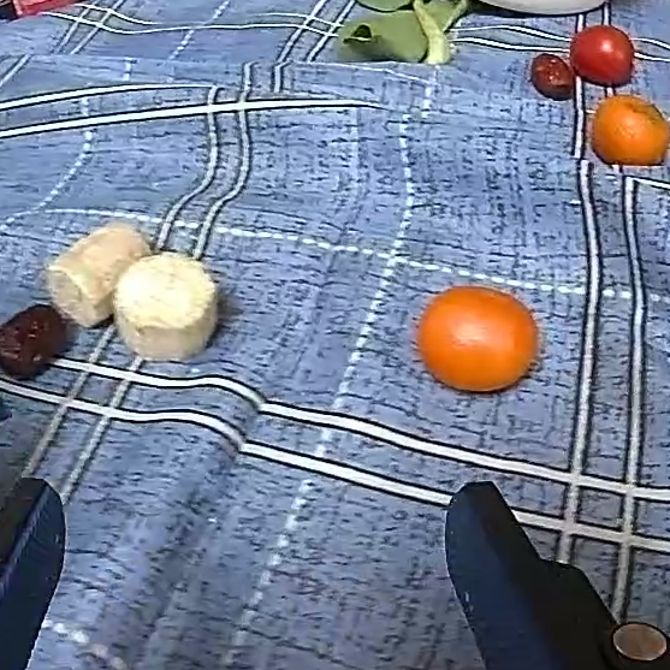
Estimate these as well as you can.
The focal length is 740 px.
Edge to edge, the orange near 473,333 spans 34 millimeters.
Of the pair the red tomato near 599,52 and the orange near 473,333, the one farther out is the red tomato.
